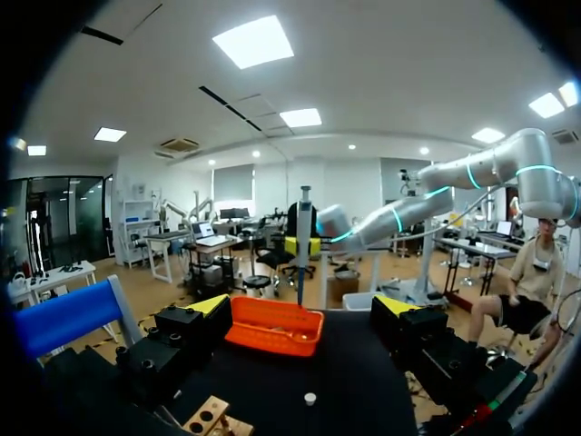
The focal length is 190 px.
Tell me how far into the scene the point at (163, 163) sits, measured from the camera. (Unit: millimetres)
Estimated at 4109mm.
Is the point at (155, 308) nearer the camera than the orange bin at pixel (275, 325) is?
no
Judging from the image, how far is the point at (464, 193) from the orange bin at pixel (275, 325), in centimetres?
Best guess: 621.5cm.
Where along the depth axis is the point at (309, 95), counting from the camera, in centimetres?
It's roughly 213.4cm from the lens.
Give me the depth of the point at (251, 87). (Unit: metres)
Roughly 1.844m from the viewpoint.
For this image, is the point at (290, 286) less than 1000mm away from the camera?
no
